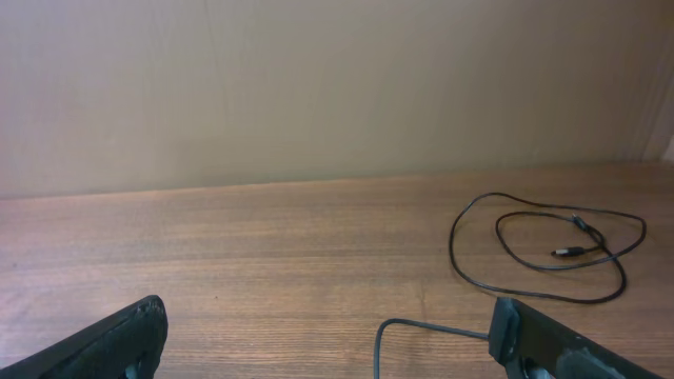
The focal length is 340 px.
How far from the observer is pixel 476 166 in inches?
24.80

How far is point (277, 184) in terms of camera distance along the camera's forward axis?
636 mm

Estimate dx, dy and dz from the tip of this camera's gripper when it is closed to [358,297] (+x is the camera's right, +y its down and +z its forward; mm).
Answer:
(26, 79, 262)

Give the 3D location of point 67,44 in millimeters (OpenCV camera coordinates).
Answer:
(-445, -241, 566)

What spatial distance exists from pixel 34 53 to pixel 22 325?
0.47 meters

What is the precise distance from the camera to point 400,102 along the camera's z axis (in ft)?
1.92

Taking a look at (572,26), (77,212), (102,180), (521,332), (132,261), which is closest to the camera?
(521,332)

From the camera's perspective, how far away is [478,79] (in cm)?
56.2

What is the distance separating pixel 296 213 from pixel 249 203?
9.6cm

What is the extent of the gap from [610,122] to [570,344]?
0.68 meters

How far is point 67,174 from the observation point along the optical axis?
67.5 cm

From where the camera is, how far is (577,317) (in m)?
0.31

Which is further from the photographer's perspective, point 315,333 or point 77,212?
point 77,212

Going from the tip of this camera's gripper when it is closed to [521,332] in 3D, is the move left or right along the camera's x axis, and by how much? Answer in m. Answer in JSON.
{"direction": "right", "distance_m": 0.046}

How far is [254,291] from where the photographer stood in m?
0.38

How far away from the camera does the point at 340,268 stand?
403 mm

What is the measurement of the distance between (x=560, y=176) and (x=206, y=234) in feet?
1.89

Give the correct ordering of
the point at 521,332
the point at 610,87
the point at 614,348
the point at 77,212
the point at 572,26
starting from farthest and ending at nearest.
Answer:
the point at 77,212
the point at 610,87
the point at 572,26
the point at 614,348
the point at 521,332

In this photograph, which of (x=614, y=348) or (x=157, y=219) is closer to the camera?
(x=614, y=348)

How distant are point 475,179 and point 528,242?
18.8 cm

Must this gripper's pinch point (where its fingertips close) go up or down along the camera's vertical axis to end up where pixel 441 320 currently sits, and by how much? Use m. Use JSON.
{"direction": "down", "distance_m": 0.090}

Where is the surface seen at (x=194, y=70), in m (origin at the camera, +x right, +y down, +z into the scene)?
(-0.236, -0.201, 0.576)

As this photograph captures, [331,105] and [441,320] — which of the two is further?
[331,105]

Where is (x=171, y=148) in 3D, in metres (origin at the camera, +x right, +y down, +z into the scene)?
(-0.307, -0.075, 0.642)

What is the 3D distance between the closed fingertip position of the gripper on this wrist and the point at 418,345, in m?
0.24

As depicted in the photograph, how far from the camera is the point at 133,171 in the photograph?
2.185 feet

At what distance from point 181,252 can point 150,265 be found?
0.04 meters
